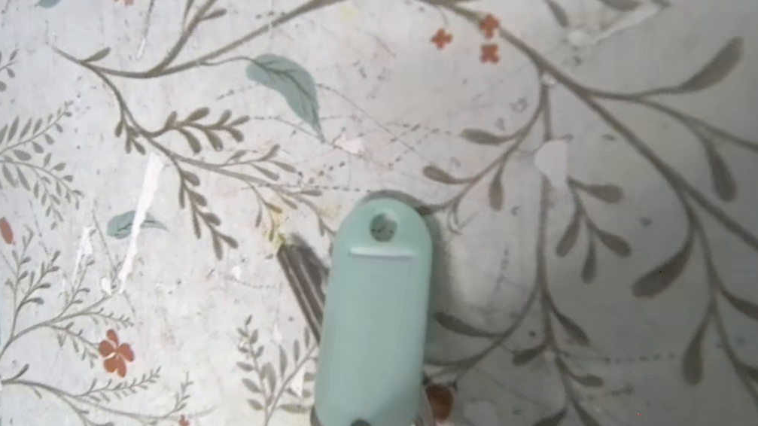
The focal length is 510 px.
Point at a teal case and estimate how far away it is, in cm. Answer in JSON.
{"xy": [376, 299], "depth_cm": 10.6}
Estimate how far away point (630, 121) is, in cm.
9.3
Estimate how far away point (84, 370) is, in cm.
16.3
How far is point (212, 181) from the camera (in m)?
0.136
